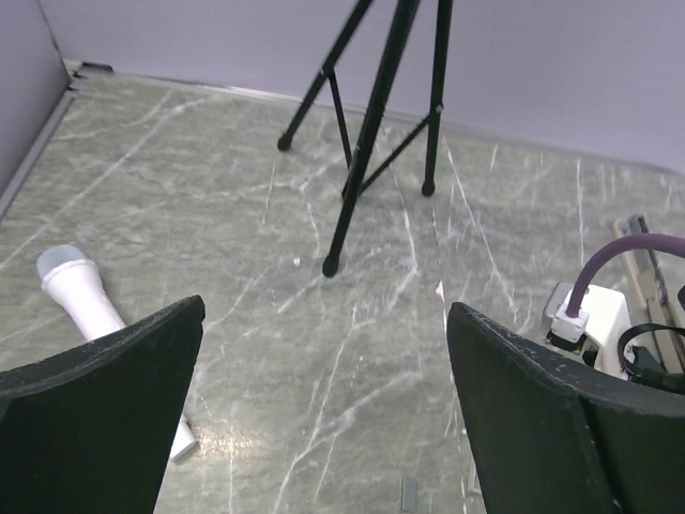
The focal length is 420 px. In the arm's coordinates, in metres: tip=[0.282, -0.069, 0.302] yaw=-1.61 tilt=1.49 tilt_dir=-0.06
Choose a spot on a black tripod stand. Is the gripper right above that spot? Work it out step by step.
Black tripod stand: pixel (365, 145)
Where the gripper would land: (265, 455)
Offset right in the picture ~ 0.053 m
Offset up in the picture ~ 0.238 m
Picture right, in the arm's axes = (cos(yaw), sin(yaw)) = (cos(-1.61), sin(-1.61)) = (-0.039, -0.999)
Picture up, in the arm's axes = (-sin(yaw), cos(yaw)) = (0.999, -0.039)
Move = offset right * picture right + offset up * picture up = 0.053 * (-0.039, -0.999) + 0.238 * (0.999, -0.039) = (0.236, -0.062) m
Goal = tip + move = (0.282, -0.069) + (0.236, -0.062) = (0.518, -0.131) m
Length of the move = sqrt(0.236**2 + (-0.062)**2) = 0.244 m
Lined up (within 0.02 m)? 0.244 >= 0.02, so no
